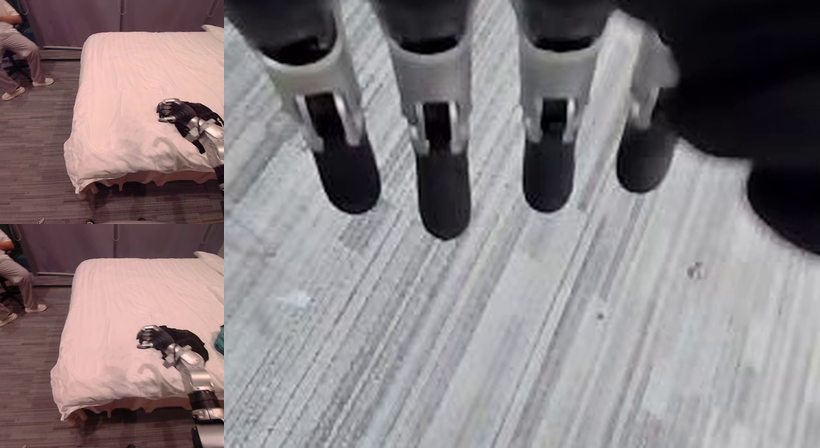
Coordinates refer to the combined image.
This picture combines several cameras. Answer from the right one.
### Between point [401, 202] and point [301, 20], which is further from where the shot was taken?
point [401, 202]

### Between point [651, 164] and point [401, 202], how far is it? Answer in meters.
roughly 0.583m

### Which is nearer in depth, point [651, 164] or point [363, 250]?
point [651, 164]

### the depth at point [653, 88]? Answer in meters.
roughly 0.179m

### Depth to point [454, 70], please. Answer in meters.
roughly 0.138m

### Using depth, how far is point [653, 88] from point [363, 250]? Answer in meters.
roughly 0.577m

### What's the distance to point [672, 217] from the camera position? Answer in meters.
roughly 0.941m

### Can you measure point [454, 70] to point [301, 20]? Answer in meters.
roughly 0.050m

